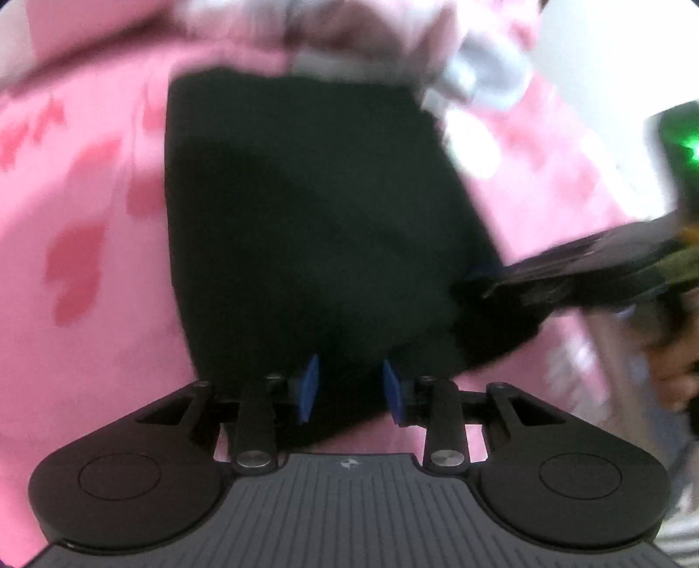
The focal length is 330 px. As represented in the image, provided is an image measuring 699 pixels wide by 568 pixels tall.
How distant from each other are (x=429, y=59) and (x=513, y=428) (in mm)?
369

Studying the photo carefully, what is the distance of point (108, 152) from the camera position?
6.81 inches

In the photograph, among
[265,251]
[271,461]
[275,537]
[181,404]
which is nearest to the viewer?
[275,537]

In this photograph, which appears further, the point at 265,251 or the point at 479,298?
the point at 479,298

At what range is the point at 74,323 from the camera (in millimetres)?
125

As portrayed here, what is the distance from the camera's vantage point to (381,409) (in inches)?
6.11

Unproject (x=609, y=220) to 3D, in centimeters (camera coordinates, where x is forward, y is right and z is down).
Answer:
(33.9, 36.4, -9.3)

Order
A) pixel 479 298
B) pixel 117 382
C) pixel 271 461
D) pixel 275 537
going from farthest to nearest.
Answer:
pixel 479 298 → pixel 117 382 → pixel 271 461 → pixel 275 537

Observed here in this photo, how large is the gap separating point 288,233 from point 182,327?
0.076m

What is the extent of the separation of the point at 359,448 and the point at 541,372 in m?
0.139

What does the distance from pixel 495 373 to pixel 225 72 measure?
0.319 meters

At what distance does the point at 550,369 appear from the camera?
0.641ft

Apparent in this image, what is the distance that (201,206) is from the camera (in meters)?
0.172

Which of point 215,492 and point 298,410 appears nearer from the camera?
point 215,492

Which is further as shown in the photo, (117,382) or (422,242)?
(422,242)

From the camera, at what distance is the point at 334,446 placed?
142mm

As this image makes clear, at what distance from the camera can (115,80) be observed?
20.4 cm

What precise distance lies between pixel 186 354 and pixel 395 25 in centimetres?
32.1

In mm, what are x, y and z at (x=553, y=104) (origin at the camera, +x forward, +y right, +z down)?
(478, 408, -366)

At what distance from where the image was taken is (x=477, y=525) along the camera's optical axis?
0.133ft

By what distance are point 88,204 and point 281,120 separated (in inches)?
5.96

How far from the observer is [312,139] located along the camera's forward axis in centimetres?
21.6

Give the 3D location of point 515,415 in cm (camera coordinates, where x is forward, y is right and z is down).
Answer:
(7.3, 4.4, 3.4)
